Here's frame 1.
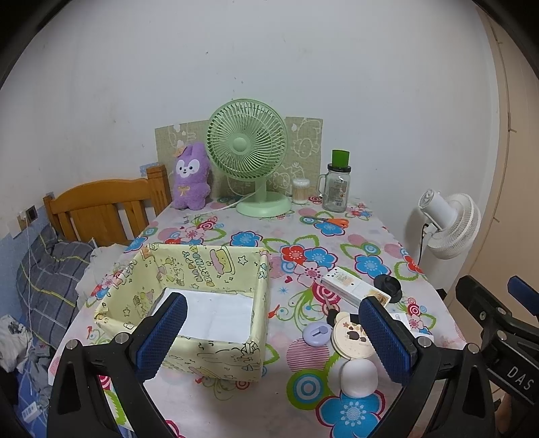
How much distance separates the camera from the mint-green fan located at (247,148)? 48 centimetres
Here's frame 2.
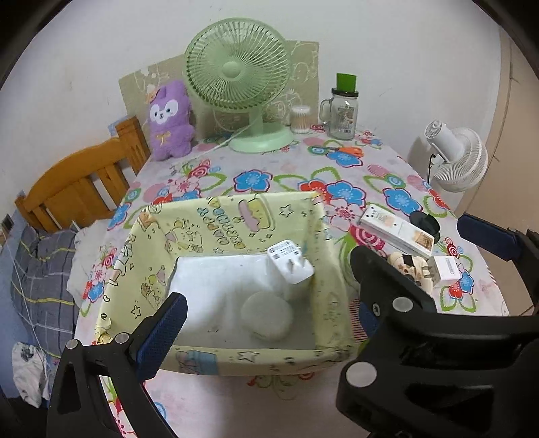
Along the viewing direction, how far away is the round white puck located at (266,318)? 19 centimetres
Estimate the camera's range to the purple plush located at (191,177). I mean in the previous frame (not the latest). 63 centimetres
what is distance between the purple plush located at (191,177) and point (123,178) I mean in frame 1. 38 centimetres
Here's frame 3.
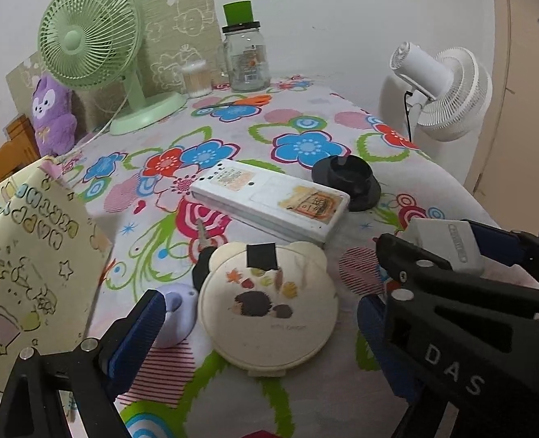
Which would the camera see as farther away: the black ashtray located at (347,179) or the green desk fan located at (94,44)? the green desk fan
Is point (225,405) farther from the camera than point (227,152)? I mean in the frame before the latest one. no
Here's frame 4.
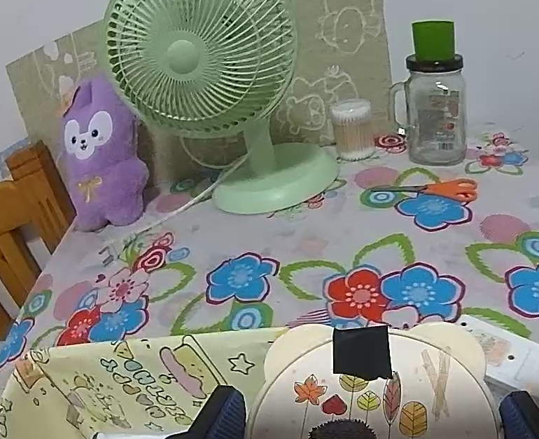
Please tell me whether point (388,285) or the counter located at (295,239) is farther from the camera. the counter located at (295,239)
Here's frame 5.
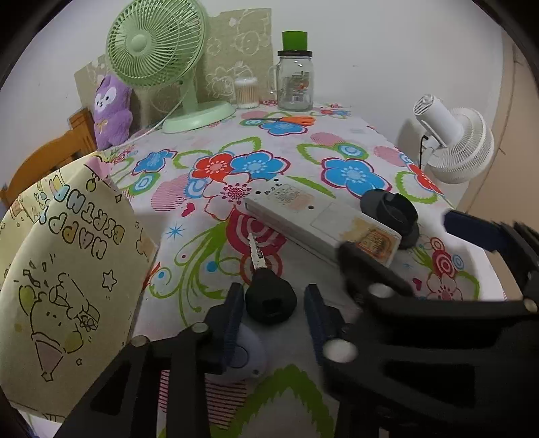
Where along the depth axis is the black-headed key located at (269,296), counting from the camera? 12 centimetres
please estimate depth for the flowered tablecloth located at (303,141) 28 centimetres
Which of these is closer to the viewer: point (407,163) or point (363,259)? point (363,259)
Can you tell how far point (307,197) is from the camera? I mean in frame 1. 69 centimetres
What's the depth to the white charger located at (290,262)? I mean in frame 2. 19 centimetres
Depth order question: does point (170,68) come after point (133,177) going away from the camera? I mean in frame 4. no
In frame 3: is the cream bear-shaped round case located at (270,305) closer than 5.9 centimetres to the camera no
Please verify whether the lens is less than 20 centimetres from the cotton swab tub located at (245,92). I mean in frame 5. no
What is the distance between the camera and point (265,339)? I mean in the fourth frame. 22 centimetres
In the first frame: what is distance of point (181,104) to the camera 61 centimetres
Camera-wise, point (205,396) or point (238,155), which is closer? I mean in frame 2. point (205,396)
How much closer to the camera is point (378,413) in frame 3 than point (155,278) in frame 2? 12 centimetres
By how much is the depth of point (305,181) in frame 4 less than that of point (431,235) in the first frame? 11 centimetres
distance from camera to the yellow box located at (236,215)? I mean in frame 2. 22 centimetres
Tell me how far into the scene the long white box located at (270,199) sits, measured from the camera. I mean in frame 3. 17 centimetres
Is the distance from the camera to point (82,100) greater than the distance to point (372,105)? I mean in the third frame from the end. no
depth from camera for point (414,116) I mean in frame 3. 56 centimetres
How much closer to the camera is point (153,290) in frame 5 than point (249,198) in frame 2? 7 centimetres
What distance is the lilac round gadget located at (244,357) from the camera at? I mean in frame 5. 10 centimetres
